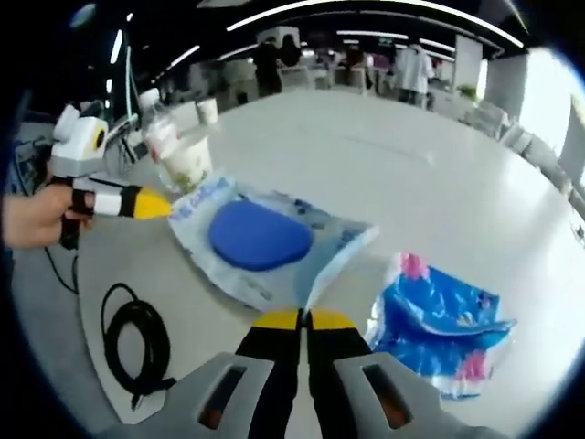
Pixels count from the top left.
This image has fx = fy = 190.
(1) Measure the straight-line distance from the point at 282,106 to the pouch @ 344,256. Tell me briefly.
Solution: They're about 0.647 meters apart.
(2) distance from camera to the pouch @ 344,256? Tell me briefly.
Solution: 0.145 meters, roughly.
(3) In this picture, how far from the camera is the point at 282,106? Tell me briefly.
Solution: Depth: 0.605 meters.
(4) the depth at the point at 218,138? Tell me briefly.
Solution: 0.429 meters from the camera.
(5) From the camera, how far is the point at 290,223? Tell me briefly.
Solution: Close to 0.186 meters.
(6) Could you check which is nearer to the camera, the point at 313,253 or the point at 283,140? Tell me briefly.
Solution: Closer: the point at 313,253
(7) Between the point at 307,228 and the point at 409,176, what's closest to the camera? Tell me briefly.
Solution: The point at 307,228 is closest.
